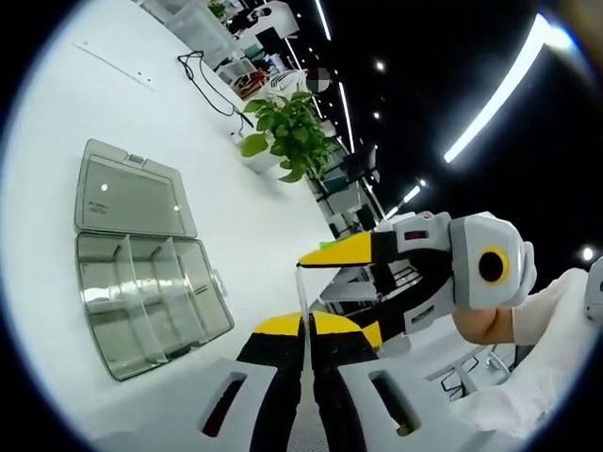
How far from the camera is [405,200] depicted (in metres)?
4.754

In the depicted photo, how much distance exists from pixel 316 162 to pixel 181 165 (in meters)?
0.438

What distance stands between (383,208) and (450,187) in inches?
103.35

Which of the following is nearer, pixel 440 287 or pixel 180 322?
pixel 440 287

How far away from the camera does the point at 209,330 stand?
0.590 ft

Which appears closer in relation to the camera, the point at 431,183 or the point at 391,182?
the point at 431,183

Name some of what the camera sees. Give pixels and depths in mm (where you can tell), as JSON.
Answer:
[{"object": "box", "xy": [141, 291], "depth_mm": 146}, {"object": "thin clear divider", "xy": [303, 299]}]

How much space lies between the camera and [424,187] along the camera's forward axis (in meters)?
3.887

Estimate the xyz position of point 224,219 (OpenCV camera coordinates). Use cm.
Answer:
(-16.0, -1.0, 37.1)

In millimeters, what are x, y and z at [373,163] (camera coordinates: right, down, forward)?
(767, -692, 2072)

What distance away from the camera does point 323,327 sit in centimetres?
8.4

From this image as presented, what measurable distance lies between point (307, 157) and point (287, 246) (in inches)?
11.31

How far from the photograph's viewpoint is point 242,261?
361mm

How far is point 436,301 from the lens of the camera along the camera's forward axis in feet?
0.416

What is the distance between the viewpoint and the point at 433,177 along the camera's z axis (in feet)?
11.073

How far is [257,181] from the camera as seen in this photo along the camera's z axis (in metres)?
0.652

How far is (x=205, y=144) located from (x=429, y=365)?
2.378m

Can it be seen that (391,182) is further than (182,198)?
Yes
